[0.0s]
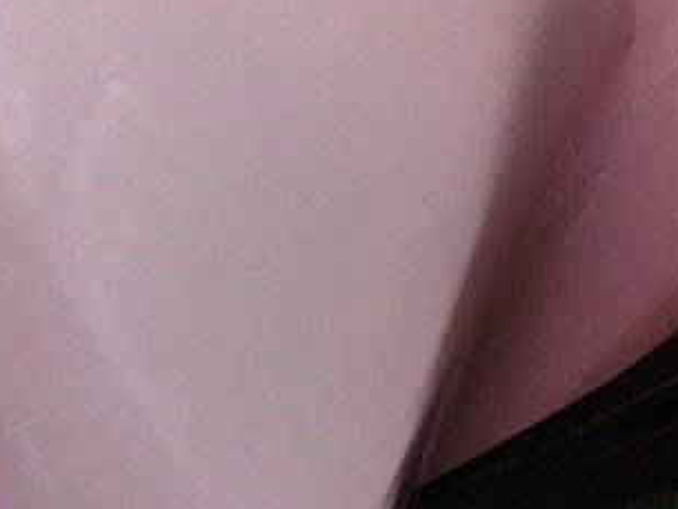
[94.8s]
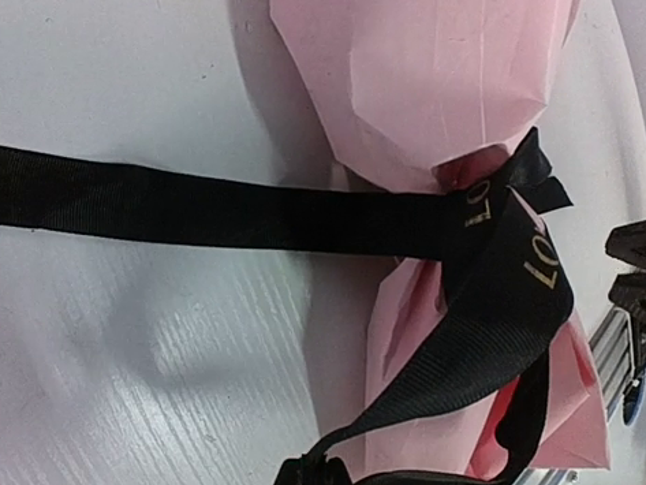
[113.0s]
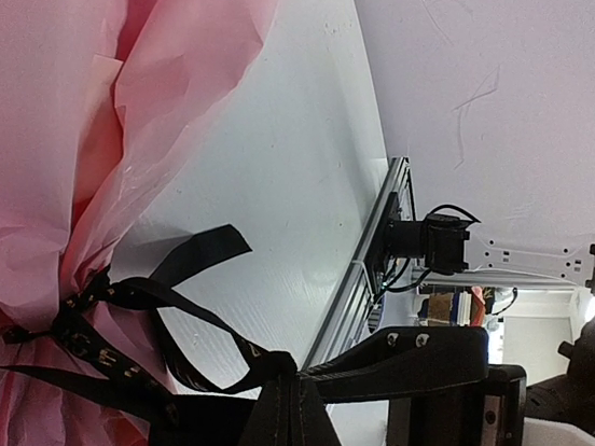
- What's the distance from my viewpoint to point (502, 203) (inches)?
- 26.1 inches
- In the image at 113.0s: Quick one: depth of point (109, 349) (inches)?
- 4.9 inches
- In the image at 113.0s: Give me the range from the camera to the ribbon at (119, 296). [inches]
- 6.0 inches
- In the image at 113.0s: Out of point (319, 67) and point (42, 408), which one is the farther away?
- point (319, 67)
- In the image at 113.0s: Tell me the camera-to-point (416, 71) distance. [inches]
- 22.8 inches
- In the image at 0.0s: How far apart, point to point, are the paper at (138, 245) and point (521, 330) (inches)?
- 2.9 inches
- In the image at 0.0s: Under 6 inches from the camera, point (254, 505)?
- yes
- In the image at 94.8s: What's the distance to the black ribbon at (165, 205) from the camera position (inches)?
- 6.1 inches
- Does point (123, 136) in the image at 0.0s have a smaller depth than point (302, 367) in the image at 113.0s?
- yes
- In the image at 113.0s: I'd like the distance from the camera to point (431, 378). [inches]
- 4.6 inches
